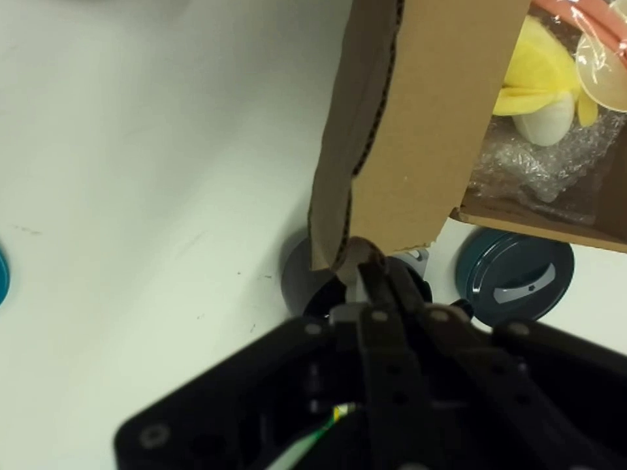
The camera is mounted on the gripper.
I want to know how far the dark lid near (513, 277) is from the camera. (Unit: m)
Answer: roughly 0.475 m
Can you see whether the spot at pixel (575, 171) or the spot at pixel (532, 42) is farther from the camera?
Answer: the spot at pixel (575, 171)
From this vantage point, how far off is the spot at pixel (240, 228) (m)?
Answer: roughly 0.431 m
Find the distance between the spot at pixel (144, 157) and the camera. (Unit: m)
Answer: roughly 0.390 m
The spot at pixel (162, 294) vs the spot at pixel (383, 431): how much deeper into the scene is the first (m)?
Answer: roughly 0.360 m
Estimate depth: the spot at pixel (56, 351). (Unit: m)
Answer: roughly 0.437 m
how far is the spot at pixel (383, 431) from the dark lid near (513, 277) in real life
(Unit: m)
Answer: roughly 0.435 m
